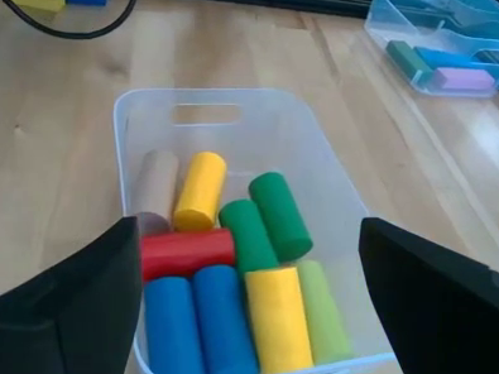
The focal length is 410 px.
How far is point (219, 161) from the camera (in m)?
0.31
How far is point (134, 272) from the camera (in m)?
0.09
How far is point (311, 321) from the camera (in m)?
0.23
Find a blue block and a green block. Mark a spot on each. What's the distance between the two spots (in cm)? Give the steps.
Blue block: at (230, 356), depth ≈ 21.6 cm
Green block: at (241, 220), depth ≈ 27.9 cm
Offset across the image ≈ 6.6 cm
Depth offset = 27.9 − 21.6 = 6.3 cm
Total distance = √(offset across the image² + depth offset²) = √(6.6² + 6.3²) = 9.1 cm
